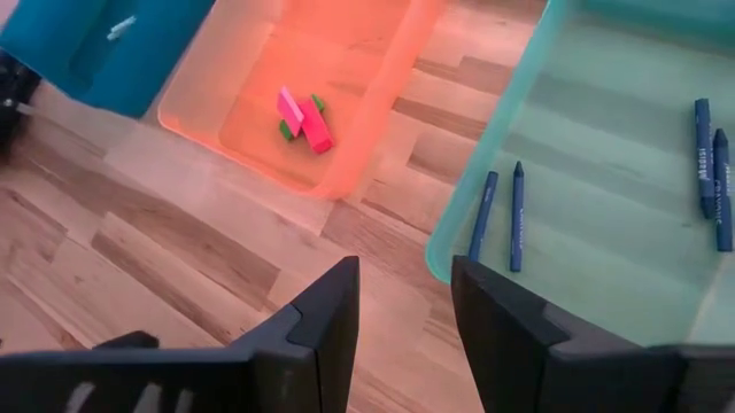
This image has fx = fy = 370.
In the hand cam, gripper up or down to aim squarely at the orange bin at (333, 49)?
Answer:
up
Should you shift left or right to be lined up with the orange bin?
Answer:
left
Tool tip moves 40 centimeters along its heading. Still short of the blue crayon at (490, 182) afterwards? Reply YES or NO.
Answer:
NO
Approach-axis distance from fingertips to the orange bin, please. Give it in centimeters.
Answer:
31.2
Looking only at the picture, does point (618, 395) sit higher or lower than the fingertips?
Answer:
lower
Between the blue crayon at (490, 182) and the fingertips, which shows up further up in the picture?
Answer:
the blue crayon at (490, 182)
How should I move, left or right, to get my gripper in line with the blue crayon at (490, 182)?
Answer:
right
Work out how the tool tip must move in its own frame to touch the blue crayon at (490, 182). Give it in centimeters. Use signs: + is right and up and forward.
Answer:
8.4, -3.2, 19.5
